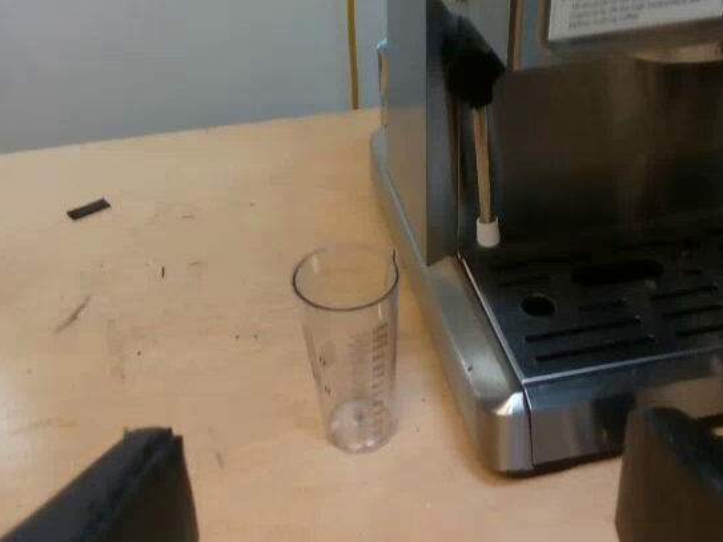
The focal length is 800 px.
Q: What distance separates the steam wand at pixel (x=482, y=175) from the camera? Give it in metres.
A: around 0.431 m
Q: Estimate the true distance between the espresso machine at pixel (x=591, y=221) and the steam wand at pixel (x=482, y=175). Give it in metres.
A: around 0.100 m
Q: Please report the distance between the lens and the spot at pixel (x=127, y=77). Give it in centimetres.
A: around 115.3 cm
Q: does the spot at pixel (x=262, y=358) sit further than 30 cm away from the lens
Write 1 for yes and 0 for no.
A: 1
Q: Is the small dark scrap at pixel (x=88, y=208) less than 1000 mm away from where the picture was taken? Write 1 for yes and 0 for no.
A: 1
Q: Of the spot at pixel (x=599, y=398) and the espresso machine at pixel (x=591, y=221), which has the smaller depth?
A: the spot at pixel (x=599, y=398)
